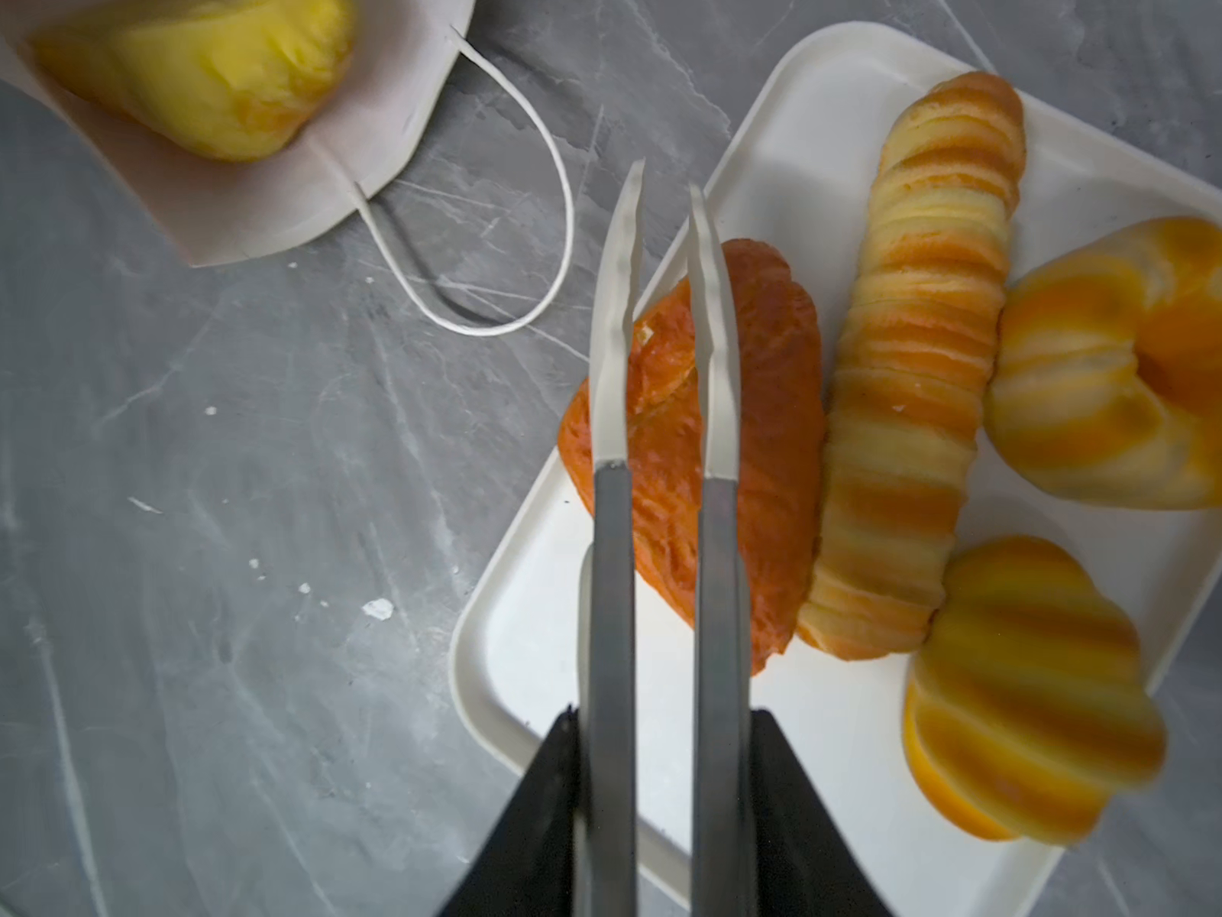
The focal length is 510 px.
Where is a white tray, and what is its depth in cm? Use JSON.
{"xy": [793, 176], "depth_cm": 21.3}
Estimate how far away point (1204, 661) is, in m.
0.187
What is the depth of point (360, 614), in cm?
22.3
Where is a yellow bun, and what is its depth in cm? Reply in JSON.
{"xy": [1170, 390], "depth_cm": 15.8}
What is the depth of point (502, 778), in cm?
21.1
